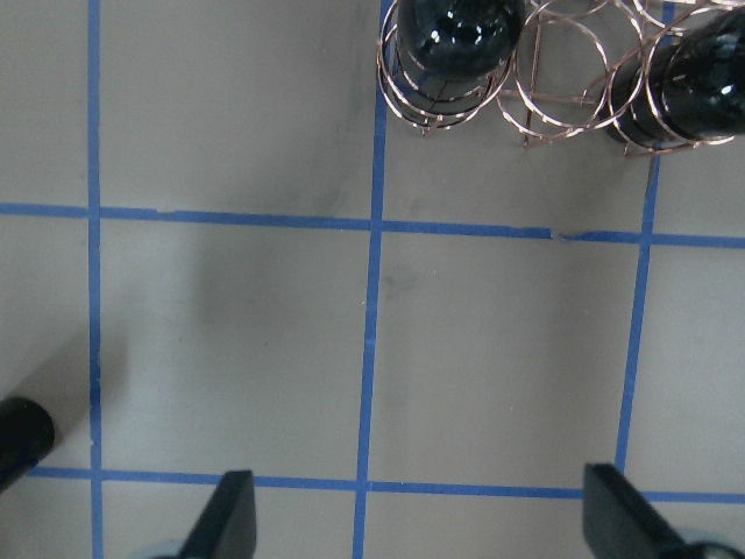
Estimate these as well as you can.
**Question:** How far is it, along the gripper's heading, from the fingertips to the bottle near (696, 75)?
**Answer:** 169 millimeters in the pointing direction.

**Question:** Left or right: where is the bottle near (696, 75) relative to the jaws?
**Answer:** Confirmed: right.

